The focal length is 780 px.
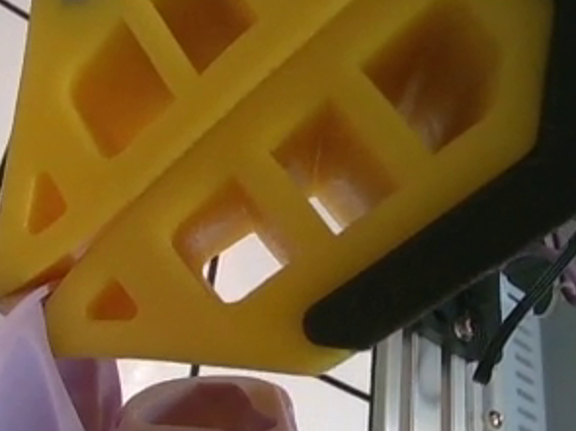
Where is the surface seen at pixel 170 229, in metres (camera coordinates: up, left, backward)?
(-0.001, 0.012, -0.076)

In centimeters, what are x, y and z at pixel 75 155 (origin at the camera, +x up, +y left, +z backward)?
(0.6, 2.2, -7.8)

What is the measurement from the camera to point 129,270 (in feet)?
0.253

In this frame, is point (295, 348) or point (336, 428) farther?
point (336, 428)

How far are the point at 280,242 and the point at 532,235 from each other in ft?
0.074

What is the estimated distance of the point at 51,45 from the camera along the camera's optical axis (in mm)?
78

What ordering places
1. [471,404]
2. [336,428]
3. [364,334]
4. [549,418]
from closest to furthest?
[364,334]
[336,428]
[471,404]
[549,418]

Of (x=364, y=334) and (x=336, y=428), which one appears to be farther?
(x=336, y=428)

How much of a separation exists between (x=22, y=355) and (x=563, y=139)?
1.97 inches

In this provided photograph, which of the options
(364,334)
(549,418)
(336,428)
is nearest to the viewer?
(364,334)

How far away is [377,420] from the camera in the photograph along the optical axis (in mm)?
366

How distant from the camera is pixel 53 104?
0.257ft

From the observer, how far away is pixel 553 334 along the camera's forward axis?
49.6 cm

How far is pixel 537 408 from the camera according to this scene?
458 millimetres

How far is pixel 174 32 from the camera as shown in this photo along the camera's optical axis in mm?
79

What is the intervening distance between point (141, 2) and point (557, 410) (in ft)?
1.477

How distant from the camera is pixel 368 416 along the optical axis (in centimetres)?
36.5

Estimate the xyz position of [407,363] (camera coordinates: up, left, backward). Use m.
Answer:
(-0.075, -0.059, -0.397)

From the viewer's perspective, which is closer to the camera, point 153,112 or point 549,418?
point 153,112

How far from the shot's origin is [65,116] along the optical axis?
0.078 m

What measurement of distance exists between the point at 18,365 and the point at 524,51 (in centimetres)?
5.1

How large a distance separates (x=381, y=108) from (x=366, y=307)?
17 millimetres
